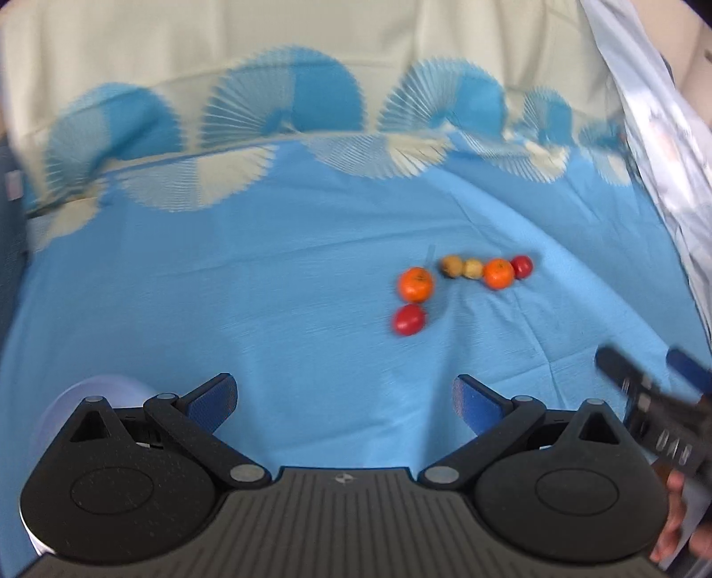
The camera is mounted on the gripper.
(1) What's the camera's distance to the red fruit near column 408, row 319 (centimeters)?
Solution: Relative to the camera, the red fruit near column 408, row 319 sits at a depth of 30.3 cm.
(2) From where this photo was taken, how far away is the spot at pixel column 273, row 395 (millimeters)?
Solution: From the viewpoint of this photo, the spot at pixel column 273, row 395 is 273 mm away.
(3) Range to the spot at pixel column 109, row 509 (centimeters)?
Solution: The depth of the spot at pixel column 109, row 509 is 3.9 cm.
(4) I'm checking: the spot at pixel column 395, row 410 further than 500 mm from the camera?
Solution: no
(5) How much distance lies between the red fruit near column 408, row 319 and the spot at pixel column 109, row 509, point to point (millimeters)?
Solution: Straight-line distance, the red fruit near column 408, row 319 to the spot at pixel column 109, row 509: 283 mm.
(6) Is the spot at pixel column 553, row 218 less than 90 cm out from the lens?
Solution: yes
